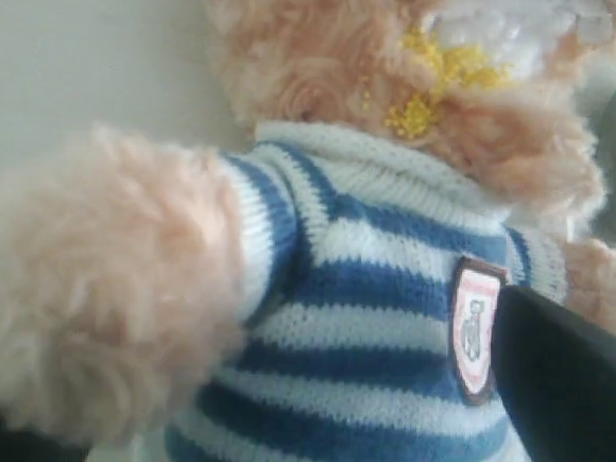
Input: What's the camera's distance to the chest badge seen at [476, 324] (millimeters)? Roughly is fine.
Output: 134
Input: i need the depth for the surface at [527, 197]
I need it in millimeters. Roughly is fine.
Output: 132
Input: Give me the range from the camera to the surface at [542, 183]. I need it in millimeters. Roughly is fine.
Output: 129
Input: So how far away from us is the surface at [219, 415] in this picture (millimeters)? Roughly is fine.
Output: 114
Input: How far off is the surface at [99, 3] from whoever took this picture (millimeters)? Roughly is fine.
Output: 180
Input: Quick one: depth of the surface at [403, 381] (millimeters)? Roughly is fine.
Output: 119
Input: How far away from the viewer does the surface at [340, 188] sit (millimeters)? Roughly is fine.
Output: 121
